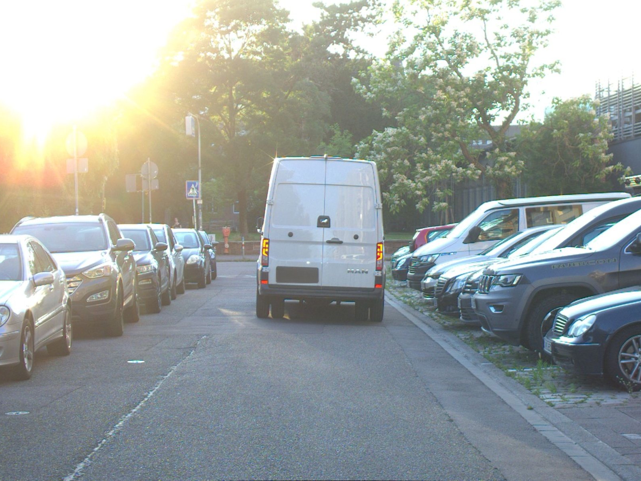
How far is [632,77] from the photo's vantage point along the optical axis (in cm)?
7674

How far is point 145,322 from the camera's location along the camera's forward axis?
69.9ft

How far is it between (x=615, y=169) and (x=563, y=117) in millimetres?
10425

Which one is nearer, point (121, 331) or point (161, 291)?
point (121, 331)

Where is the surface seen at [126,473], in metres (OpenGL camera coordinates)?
(-1.17, -1.39, -8.25)

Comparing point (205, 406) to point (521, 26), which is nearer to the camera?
point (205, 406)

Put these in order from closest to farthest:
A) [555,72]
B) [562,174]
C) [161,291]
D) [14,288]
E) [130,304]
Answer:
[14,288]
[130,304]
[161,291]
[555,72]
[562,174]

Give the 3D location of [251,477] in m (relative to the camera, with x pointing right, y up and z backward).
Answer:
(-0.41, -1.39, -8.14)

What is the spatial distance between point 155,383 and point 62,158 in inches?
1122

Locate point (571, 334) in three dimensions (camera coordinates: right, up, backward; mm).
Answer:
(2418, -894, -13239)

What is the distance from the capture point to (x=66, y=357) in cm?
1602

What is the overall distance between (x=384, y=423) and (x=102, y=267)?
8.44 metres

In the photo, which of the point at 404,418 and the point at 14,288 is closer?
the point at 404,418

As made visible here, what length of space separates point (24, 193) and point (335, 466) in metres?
31.6

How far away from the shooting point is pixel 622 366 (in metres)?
12.5

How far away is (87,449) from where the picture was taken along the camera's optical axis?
9.14m

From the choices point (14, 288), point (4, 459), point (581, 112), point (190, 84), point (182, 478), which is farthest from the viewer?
point (190, 84)

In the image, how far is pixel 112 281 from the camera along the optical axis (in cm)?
1813

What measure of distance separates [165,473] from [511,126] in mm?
53345

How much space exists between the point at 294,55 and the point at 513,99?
73.8 feet

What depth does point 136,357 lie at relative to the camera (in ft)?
51.6

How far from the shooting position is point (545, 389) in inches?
517

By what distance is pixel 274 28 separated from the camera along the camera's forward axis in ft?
260
